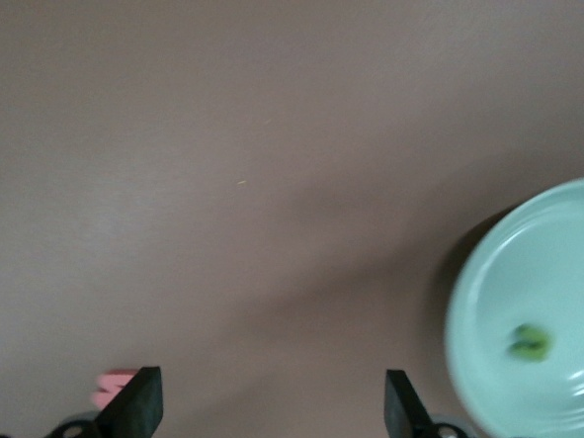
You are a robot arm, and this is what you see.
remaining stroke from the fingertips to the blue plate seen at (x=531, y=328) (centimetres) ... 10.8
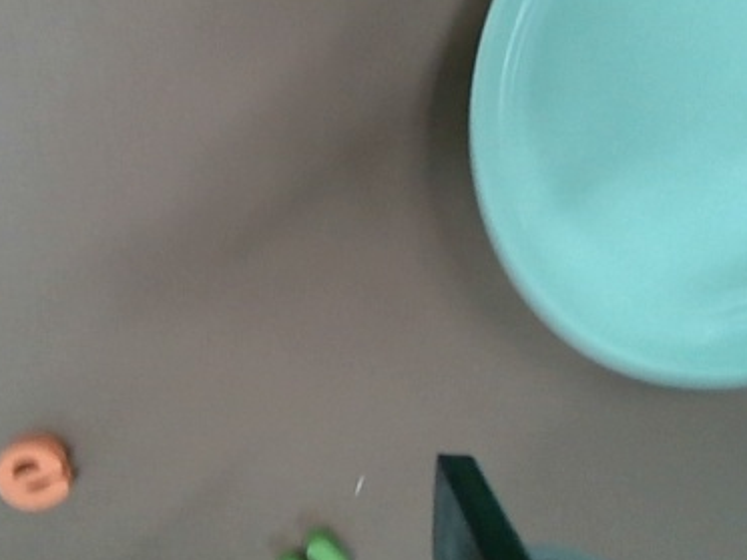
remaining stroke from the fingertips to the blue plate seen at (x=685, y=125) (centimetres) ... 11.6
